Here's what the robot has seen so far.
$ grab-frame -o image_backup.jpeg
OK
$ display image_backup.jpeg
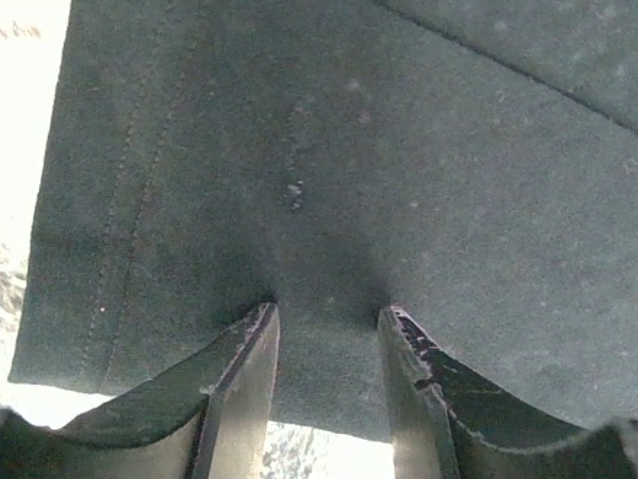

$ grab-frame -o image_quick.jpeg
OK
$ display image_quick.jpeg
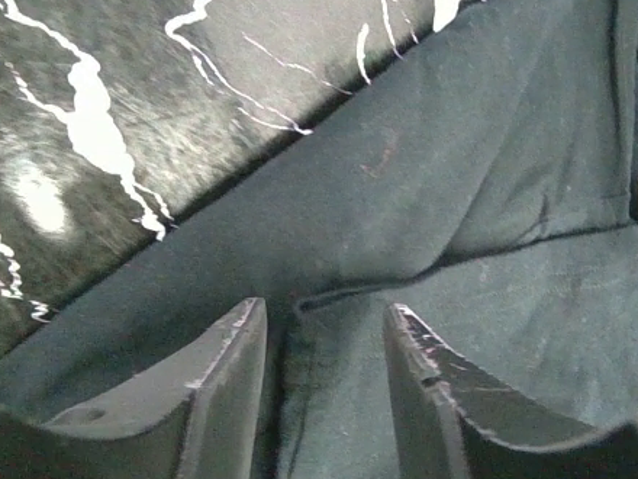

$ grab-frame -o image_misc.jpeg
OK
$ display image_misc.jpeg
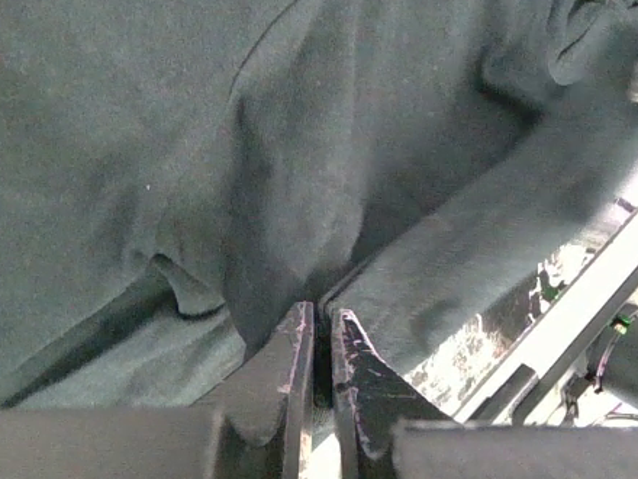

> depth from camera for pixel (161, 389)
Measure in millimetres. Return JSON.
{"result_mm": 187}
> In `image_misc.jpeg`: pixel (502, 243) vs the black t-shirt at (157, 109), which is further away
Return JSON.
{"result": "pixel (502, 243)"}
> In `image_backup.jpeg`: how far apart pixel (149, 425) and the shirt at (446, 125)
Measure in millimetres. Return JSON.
{"result_mm": 93}
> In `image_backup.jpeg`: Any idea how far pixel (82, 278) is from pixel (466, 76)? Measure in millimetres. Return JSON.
{"result_mm": 102}
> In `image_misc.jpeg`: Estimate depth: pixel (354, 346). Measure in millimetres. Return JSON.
{"result_mm": 111}
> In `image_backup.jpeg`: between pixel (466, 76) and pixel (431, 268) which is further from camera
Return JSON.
{"result": "pixel (431, 268)"}
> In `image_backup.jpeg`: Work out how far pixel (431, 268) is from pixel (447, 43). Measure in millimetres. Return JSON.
{"result_mm": 58}
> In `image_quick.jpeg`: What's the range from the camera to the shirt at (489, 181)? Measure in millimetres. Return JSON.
{"result_mm": 195}
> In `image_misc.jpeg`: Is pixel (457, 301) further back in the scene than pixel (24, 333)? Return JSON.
{"result": true}
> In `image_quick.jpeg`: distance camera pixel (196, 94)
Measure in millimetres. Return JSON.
{"result_mm": 150}
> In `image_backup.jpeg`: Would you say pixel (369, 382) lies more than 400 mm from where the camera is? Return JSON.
{"result": false}
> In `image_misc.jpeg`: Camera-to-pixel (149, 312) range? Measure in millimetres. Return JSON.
{"result_mm": 173}
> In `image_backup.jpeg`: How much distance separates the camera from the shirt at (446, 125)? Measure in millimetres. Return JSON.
{"result_mm": 130}
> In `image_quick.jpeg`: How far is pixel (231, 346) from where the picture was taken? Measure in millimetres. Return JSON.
{"result_mm": 109}
